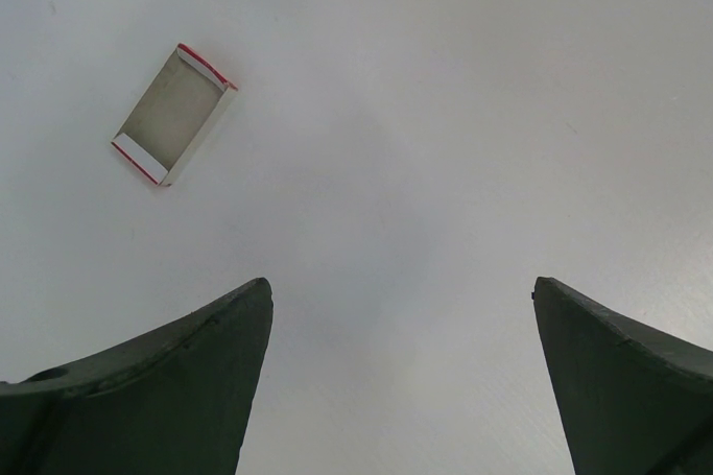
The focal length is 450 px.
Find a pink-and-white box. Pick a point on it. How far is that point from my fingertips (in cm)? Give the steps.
Where the fingertips would meet: pixel (402, 290), depth ≈ 14.9 cm
Pink-and-white box: pixel (182, 105), depth ≈ 24.5 cm
Forward = object depth - fingertip depth = 24.5 - 14.9 = 9.6 cm
Right of the fingertips ≈ -12.2 cm
Down from the fingertips ≈ -9.0 cm
Total distance = sqrt(forward^2 + right^2 + down^2) = sqrt(9.6^2 + (-12.2)^2 + (-9.0)^2) = 17.9 cm
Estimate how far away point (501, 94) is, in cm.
22.3
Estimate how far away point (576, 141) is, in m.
0.218
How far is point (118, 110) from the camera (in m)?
0.255
